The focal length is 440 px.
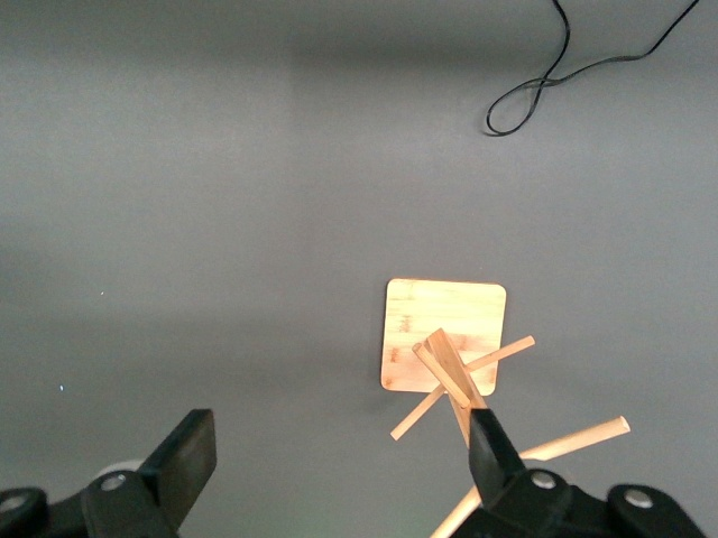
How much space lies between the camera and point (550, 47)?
535 mm

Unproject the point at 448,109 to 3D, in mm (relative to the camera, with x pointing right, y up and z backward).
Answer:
(109, 205, -550)

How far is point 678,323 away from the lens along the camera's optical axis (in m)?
0.593

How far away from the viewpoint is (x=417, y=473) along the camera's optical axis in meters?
0.641

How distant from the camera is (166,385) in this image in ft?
2.047

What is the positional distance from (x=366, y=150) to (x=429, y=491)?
1.647 ft

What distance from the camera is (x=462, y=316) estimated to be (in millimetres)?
586

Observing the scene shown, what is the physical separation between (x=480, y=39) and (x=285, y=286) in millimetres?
403

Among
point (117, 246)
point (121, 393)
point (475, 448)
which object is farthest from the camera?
point (121, 393)

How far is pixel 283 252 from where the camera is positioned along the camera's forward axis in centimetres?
58.7

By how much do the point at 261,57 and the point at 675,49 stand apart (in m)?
0.515

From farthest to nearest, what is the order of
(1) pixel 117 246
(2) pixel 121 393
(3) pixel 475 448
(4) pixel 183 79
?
1. (2) pixel 121 393
2. (1) pixel 117 246
3. (4) pixel 183 79
4. (3) pixel 475 448

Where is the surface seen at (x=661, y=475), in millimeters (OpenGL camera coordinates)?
(441, -303, -635)

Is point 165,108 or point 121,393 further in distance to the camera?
point 121,393

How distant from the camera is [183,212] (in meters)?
0.580

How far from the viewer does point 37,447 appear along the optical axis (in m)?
0.646

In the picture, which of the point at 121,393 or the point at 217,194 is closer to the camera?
the point at 217,194

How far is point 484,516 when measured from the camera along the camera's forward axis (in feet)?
0.284

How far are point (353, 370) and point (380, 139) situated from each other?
31.7cm

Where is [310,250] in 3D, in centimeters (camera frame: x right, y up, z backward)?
(-7.0, 2.7, -58.5)

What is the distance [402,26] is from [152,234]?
16.68 inches

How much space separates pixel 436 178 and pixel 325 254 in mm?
178
